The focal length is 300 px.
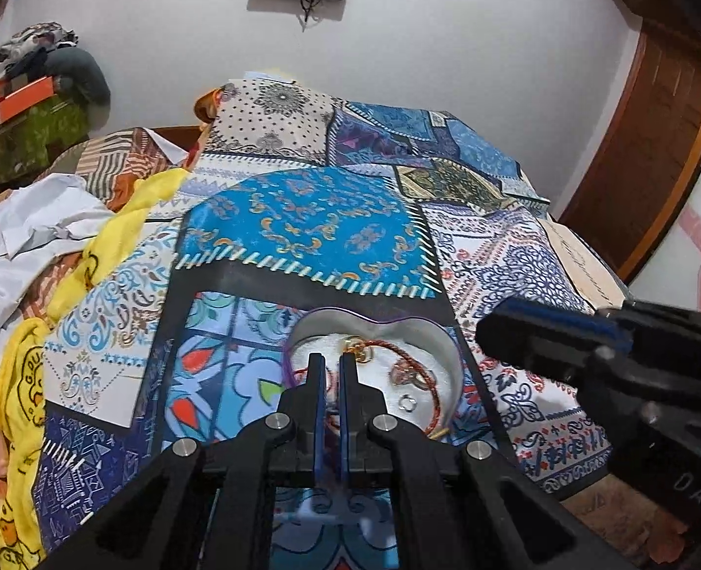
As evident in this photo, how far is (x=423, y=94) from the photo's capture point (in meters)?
1.27

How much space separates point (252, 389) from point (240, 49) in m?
1.43

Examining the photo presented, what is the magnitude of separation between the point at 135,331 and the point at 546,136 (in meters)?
2.17

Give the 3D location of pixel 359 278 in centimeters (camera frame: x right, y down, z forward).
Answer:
(0.7, -0.5, 24.2)

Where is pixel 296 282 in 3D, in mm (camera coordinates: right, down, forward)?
(-38, -2, 211)

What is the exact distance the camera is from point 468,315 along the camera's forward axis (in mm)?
234

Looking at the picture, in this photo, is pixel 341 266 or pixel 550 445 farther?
pixel 341 266

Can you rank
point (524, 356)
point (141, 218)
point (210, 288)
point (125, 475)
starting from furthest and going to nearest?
point (141, 218), point (210, 288), point (125, 475), point (524, 356)

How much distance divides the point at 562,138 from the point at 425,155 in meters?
1.66

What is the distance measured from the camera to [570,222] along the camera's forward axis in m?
1.78

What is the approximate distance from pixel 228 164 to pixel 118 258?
0.853ft

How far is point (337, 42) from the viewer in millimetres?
1031

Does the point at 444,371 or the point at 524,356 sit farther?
the point at 444,371

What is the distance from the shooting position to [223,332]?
17.0cm

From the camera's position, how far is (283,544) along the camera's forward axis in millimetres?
100

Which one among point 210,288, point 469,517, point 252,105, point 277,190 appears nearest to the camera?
point 469,517

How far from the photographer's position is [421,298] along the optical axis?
0.24 m

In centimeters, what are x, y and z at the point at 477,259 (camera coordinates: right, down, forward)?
(12.6, -2.5, 28.0)

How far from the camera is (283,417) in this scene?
78 millimetres

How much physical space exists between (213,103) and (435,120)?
58.5cm

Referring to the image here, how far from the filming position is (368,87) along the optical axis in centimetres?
122.3

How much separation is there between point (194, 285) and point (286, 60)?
4.400 feet

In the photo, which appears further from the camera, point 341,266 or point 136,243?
point 136,243
